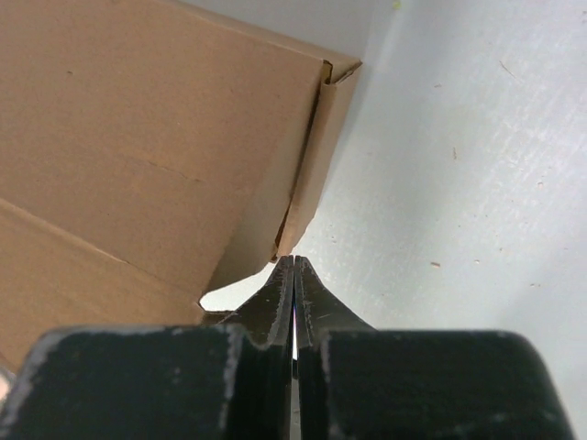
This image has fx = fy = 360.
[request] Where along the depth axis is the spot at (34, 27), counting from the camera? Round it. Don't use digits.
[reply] Fourteen centimetres.
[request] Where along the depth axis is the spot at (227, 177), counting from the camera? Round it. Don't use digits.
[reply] Thirteen centimetres.
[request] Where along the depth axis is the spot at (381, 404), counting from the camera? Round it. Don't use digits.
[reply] Three centimetres.
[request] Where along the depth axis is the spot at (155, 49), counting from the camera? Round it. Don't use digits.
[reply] Fourteen centimetres.
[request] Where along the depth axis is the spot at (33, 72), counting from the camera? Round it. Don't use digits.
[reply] Fourteen centimetres.
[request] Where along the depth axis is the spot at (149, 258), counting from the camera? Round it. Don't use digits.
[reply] Thirteen centimetres.
